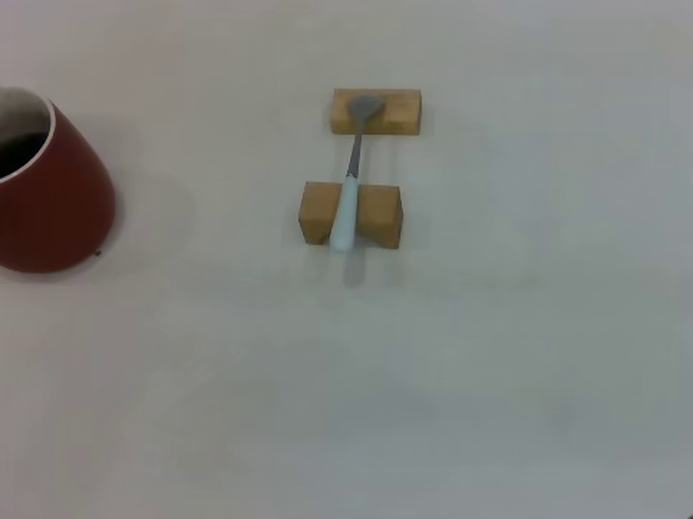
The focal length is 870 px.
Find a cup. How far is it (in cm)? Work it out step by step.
Position in the image: (50, 187)
Edge pixels: (58, 109), (58, 271)
Size in pixels = 271 - 109 = 162 px
Actual size ≈ 10.4 cm
Distance = focal length · actual size / size in pixels = 870 · 10.4 / 162 = 55.9 cm
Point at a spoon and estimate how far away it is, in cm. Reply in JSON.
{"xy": [349, 187], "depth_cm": 54.8}
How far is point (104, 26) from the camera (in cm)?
68.5
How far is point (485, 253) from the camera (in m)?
0.569
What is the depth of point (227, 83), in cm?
65.0
